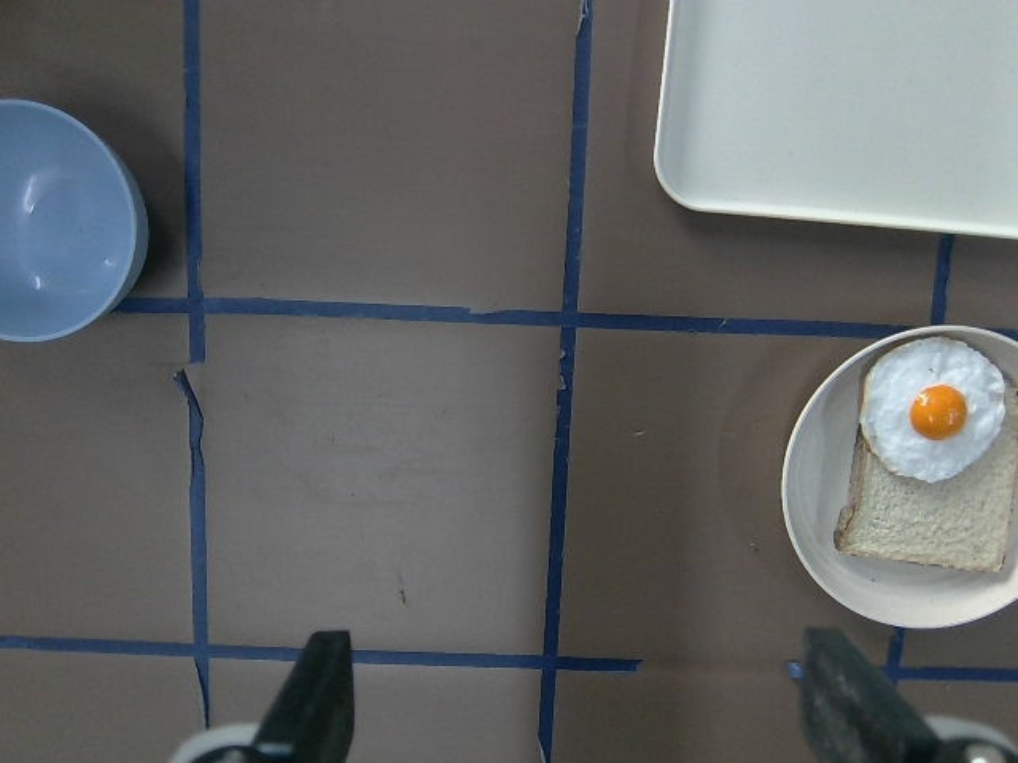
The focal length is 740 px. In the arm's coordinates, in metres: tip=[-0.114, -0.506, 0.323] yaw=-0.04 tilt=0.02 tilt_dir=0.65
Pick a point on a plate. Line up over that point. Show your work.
Plate: pixel (902, 595)
Going straight down, the gripper lands at: (526, 422)
Offset right in the picture ≈ 0.252 m
Offset up in the picture ≈ -0.122 m
Picture right, in the arm's axes = (cos(yaw), sin(yaw)) = (cos(-0.04), sin(-0.04)) = (0.999, -0.040)
Picture up, in the arm's axes = (-sin(yaw), cos(yaw)) = (0.040, 0.999)
Move = offset right * picture right + offset up * picture up = 0.252 * (0.999, -0.040) + (-0.122) * (0.040, 0.999) = (0.247, -0.132) m
New position = tip + move = (-0.114, -0.506) + (0.247, -0.132) = (0.133, -0.638) m
Distance to move = sqrt(0.247^2 + (-0.132)^2) = 0.280 m
Lined up before moving (within 0.02 m)? 0.280 >= 0.02, so no
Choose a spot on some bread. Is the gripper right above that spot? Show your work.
Bread: pixel (951, 523)
Going straight down, the gripper lands at: (526, 422)
Offset right in the picture ≈ 0.278 m
Offset up in the picture ≈ -0.070 m
Picture right, in the arm's axes = (cos(yaw), sin(yaw)) = (cos(-0.04), sin(-0.04)) = (0.999, -0.040)
Picture up, in the arm's axes = (-sin(yaw), cos(yaw)) = (0.040, 0.999)
Move = offset right * picture right + offset up * picture up = 0.278 * (0.999, -0.040) + (-0.070) * (0.040, 0.999) = (0.275, -0.081) m
New position = tip + move = (-0.114, -0.506) + (0.275, -0.081) = (0.161, -0.587) m
Distance to move = sqrt(0.275^2 + (-0.081)^2) = 0.287 m
Lined up (within 0.02 m)? 0.287 >= 0.02, so no
